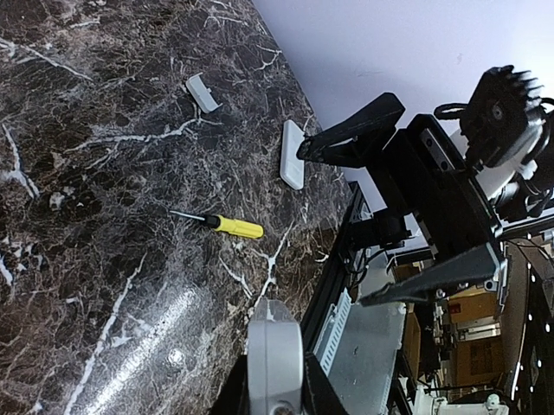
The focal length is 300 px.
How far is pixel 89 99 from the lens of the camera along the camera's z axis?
0.798 ft

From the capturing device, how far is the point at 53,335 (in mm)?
172

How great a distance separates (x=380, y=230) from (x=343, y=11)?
1.736 feet

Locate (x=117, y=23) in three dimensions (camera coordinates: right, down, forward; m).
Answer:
(-0.186, -0.226, 0.281)

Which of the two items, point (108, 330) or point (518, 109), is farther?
point (108, 330)

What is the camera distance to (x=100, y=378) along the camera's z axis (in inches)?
7.50

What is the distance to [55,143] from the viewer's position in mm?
209

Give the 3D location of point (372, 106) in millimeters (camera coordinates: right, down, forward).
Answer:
(67, -66, 178)

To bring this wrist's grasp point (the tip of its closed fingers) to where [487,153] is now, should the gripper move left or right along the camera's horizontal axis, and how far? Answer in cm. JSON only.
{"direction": "right", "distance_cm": 11.0}

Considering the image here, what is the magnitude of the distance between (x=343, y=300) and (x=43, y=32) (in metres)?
0.637

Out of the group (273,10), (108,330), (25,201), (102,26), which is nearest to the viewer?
(25,201)

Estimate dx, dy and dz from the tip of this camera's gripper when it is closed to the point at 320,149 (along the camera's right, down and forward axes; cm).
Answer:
(2.9, -9.1, 8.7)

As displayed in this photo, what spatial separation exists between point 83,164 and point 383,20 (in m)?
0.693

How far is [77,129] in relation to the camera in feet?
0.750

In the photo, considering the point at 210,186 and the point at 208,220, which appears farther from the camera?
the point at 210,186

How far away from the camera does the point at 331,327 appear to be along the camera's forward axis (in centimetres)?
50.3

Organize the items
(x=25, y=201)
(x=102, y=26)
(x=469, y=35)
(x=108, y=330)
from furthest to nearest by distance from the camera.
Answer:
(x=469, y=35), (x=102, y=26), (x=108, y=330), (x=25, y=201)

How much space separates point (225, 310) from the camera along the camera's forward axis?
325 millimetres

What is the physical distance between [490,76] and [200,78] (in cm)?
37.0

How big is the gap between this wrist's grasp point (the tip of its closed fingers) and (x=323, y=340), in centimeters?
42.2

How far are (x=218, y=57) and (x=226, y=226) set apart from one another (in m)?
0.283

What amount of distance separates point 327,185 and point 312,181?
2.93 inches

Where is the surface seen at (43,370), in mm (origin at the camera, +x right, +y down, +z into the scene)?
(-170, 122, 155)

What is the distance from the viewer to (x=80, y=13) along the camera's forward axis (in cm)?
23.8

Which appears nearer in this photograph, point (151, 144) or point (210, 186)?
point (151, 144)

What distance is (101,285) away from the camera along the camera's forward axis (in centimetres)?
21.9

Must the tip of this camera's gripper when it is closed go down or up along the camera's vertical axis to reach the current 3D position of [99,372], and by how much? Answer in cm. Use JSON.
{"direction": "down", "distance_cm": 8.1}
